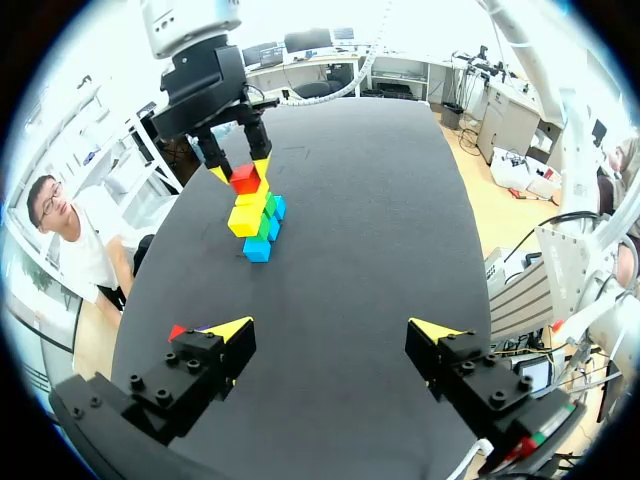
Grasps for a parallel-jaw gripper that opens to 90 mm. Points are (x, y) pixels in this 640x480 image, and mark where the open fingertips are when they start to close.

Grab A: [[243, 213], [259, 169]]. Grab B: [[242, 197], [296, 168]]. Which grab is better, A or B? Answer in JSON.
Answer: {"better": "A", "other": "slips"}

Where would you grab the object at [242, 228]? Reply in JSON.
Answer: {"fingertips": [[217, 197], [269, 168]]}

